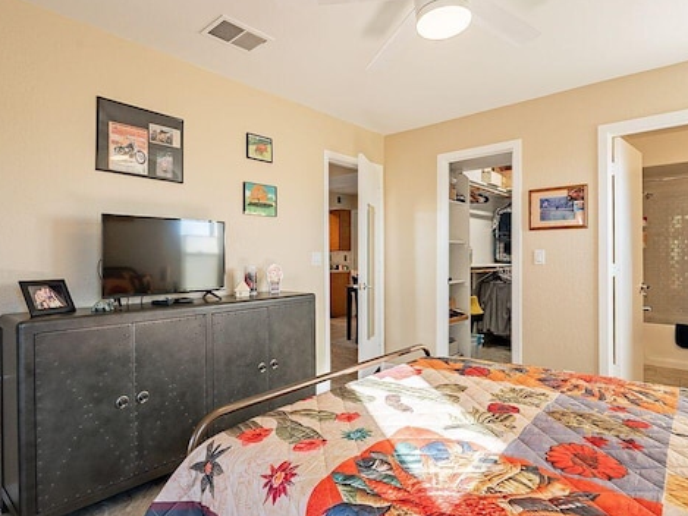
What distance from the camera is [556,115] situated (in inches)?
135

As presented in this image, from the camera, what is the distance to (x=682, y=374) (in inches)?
170

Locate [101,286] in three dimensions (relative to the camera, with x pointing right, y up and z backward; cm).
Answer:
(-133, -16, -213)

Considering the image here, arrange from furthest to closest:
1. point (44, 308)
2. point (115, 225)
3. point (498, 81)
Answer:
point (498, 81), point (115, 225), point (44, 308)

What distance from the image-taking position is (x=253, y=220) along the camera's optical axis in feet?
10.4

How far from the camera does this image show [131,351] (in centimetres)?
191

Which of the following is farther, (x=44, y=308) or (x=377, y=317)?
(x=377, y=317)

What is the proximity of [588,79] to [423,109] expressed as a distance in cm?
125

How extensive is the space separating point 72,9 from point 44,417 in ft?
6.82

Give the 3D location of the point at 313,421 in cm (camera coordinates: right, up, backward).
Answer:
(-10, -53, -129)

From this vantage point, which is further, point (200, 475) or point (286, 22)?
point (286, 22)

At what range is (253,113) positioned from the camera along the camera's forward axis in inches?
124

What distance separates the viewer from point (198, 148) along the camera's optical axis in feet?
9.16

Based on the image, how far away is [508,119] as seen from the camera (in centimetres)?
367

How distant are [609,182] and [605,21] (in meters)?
1.25

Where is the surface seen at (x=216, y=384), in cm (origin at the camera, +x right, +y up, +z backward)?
(-74, -73, -228)

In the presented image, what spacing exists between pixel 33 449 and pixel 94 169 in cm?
148

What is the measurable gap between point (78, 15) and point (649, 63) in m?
3.66

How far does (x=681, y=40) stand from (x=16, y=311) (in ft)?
13.5

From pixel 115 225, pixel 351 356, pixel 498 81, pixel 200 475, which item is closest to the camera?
pixel 200 475

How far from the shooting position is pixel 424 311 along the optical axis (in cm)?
416

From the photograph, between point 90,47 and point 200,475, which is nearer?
point 200,475

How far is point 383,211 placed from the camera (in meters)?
4.44
